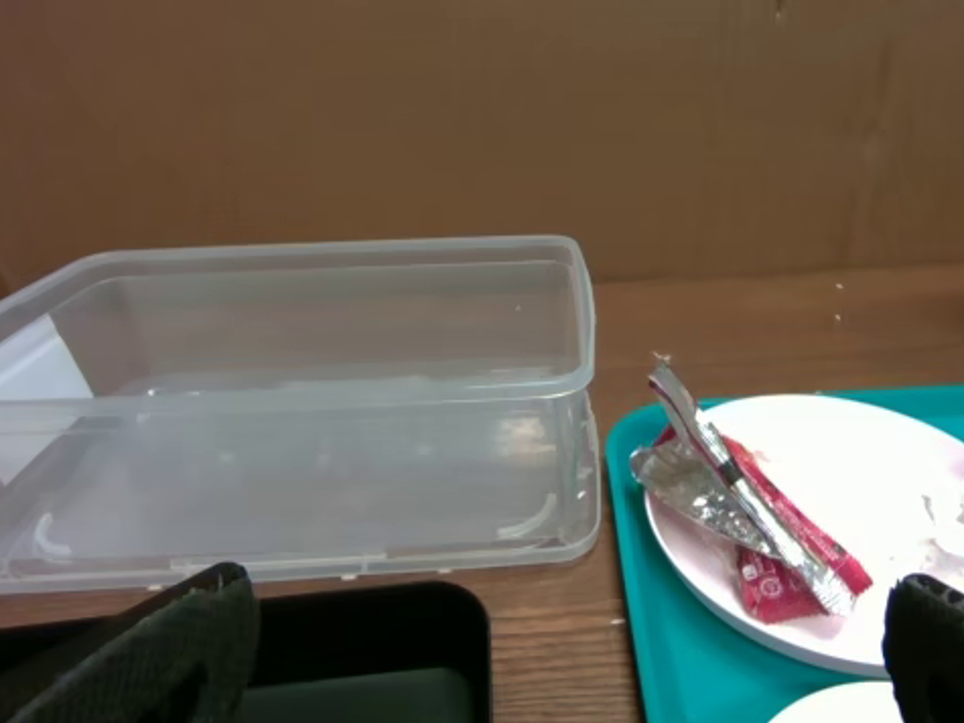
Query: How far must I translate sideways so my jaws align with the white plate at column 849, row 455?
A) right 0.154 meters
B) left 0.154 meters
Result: A) right 0.154 meters
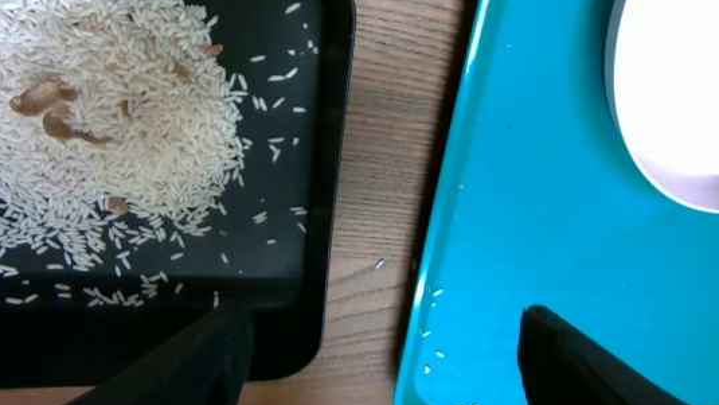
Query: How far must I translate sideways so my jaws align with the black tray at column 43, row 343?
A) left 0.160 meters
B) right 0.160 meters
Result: A) left 0.160 meters
